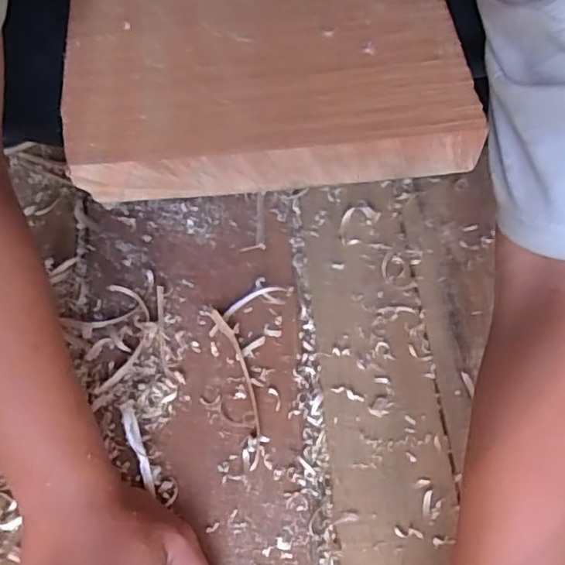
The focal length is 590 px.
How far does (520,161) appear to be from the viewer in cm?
27.0

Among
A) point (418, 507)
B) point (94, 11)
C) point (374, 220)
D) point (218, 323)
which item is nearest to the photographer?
point (94, 11)

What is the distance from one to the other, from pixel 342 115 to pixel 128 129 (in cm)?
10.3

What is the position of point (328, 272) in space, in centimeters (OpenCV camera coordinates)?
(3.6, -0.8, 46.5)

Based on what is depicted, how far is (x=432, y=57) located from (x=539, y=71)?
60mm

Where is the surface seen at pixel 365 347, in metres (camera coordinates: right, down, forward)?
(0.062, 0.049, 0.440)

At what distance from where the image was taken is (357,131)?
27.5 cm

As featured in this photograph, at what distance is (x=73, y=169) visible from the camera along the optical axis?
0.895 feet

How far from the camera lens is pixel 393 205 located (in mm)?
503

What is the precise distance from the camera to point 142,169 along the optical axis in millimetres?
276

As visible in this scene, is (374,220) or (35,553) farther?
(374,220)

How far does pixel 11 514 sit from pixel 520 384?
0.32 metres

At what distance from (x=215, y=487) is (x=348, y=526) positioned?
0.300 feet

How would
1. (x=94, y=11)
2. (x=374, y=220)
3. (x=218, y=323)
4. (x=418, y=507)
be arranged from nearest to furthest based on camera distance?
(x=94, y=11) < (x=418, y=507) < (x=218, y=323) < (x=374, y=220)

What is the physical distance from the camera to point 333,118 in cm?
28.1

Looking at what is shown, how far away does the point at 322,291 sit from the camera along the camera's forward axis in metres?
0.46

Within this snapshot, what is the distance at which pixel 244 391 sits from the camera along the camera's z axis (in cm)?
42.5

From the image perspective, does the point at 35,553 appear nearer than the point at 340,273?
Yes

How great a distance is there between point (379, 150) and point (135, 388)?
0.813 feet

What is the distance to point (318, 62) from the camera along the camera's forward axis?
302 mm

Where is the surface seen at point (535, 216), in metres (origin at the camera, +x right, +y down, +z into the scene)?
(0.117, -0.031, 0.272)

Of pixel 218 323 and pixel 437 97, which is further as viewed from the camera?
pixel 218 323

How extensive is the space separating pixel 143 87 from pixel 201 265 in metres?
0.19
